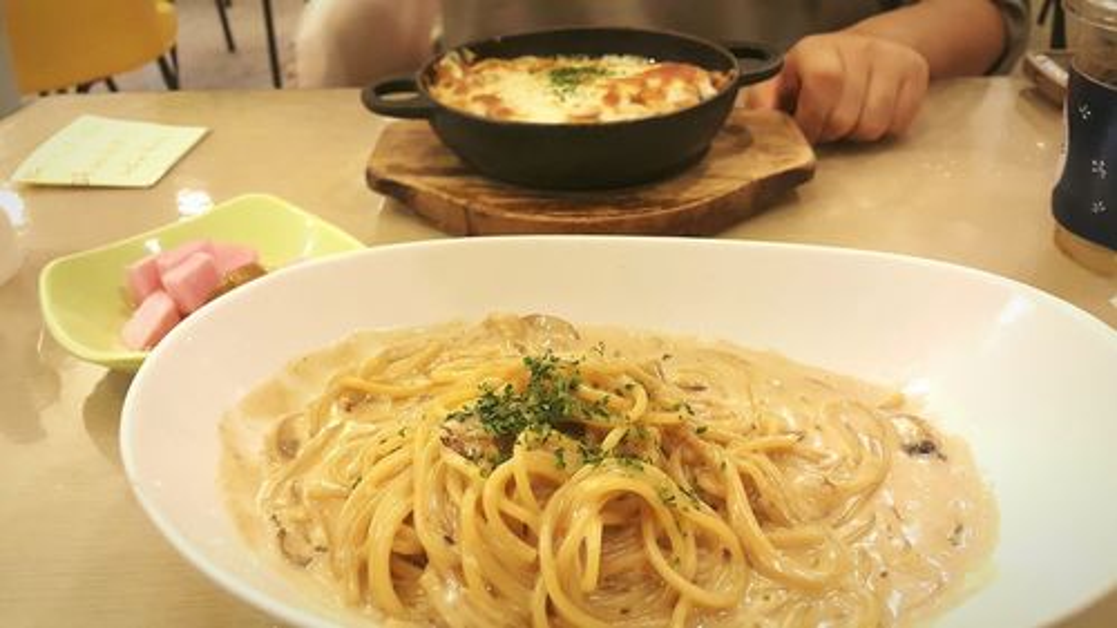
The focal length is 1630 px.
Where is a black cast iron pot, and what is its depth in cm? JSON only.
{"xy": [581, 141], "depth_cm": 73.3}
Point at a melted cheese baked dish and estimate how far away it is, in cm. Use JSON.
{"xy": [570, 88], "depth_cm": 80.1}
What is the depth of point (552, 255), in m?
0.638
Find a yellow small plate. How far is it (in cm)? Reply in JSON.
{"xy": [101, 271], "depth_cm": 69.8}
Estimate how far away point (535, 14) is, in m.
1.052
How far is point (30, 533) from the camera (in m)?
0.580
